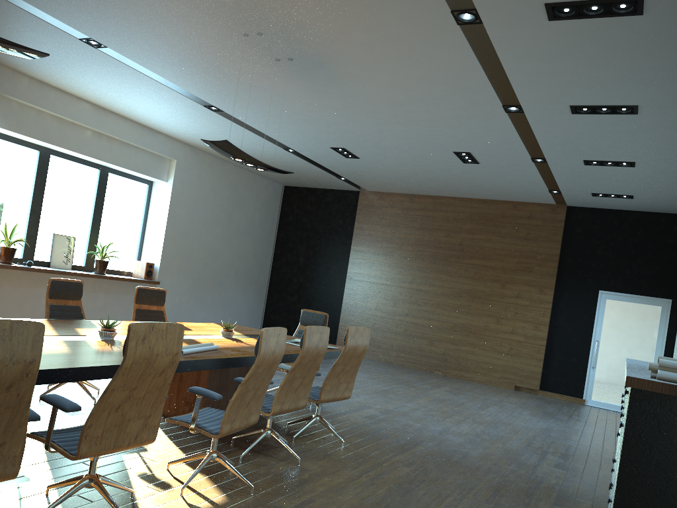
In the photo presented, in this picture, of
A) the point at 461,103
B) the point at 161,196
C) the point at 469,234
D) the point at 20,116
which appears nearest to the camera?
the point at 461,103

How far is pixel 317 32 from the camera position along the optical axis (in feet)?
17.4

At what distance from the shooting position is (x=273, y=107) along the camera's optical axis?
310 inches

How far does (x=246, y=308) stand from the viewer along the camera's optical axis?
13639mm

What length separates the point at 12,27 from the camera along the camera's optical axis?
6399 millimetres

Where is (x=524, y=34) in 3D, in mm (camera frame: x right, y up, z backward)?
(1507, 1999, -4743)

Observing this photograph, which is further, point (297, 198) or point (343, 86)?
point (297, 198)

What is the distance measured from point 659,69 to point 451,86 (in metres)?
1.93

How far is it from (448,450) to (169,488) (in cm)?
310

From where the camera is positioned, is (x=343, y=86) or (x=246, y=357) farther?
(x=343, y=86)

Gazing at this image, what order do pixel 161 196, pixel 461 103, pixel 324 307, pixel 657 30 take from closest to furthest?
1. pixel 657 30
2. pixel 461 103
3. pixel 161 196
4. pixel 324 307

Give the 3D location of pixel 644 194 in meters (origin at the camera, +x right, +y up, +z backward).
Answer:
(4.98, 1.40, -9.51)

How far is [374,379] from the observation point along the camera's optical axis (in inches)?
395

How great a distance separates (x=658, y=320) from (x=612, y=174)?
347cm

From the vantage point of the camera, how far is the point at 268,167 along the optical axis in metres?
5.87

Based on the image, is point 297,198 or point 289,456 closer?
point 289,456

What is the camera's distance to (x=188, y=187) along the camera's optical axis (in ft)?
37.2

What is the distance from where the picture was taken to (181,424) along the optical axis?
3818mm

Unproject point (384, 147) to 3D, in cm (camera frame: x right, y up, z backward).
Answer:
(71, 207, -907)

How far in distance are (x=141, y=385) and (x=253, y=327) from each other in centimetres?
1090

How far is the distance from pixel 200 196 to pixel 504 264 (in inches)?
245

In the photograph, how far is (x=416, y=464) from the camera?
206 inches

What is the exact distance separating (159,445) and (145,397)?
1.61 meters
